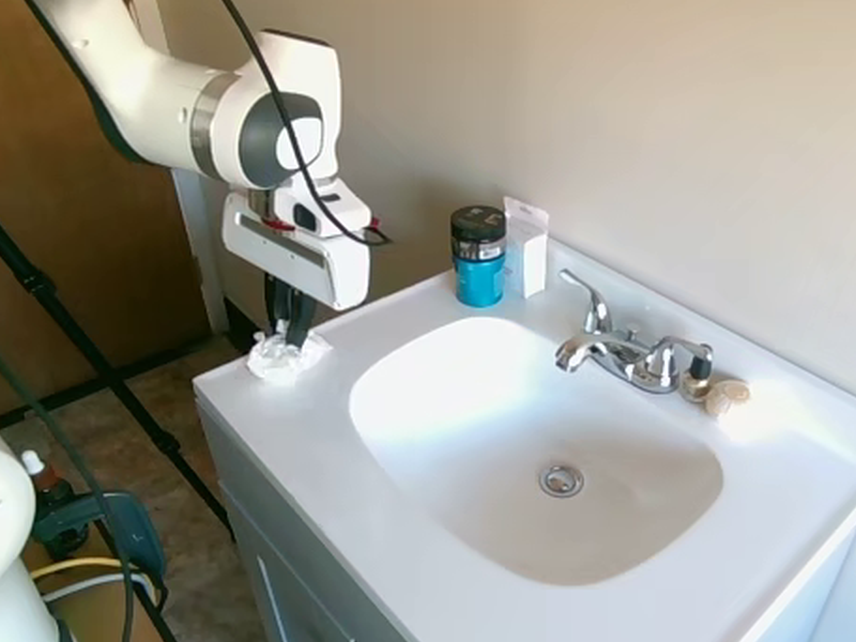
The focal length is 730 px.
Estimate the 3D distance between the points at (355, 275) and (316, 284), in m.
0.046
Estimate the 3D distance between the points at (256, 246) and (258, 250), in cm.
0.5
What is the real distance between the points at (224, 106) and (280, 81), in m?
0.059
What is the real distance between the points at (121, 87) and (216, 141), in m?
0.092
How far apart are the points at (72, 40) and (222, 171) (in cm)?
13.8
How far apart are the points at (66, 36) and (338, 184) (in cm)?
27.0
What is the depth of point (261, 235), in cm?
78.7
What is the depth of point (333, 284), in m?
0.734
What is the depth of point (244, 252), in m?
0.813
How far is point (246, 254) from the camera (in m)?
0.812
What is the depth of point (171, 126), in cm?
61.2
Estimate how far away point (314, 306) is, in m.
0.809
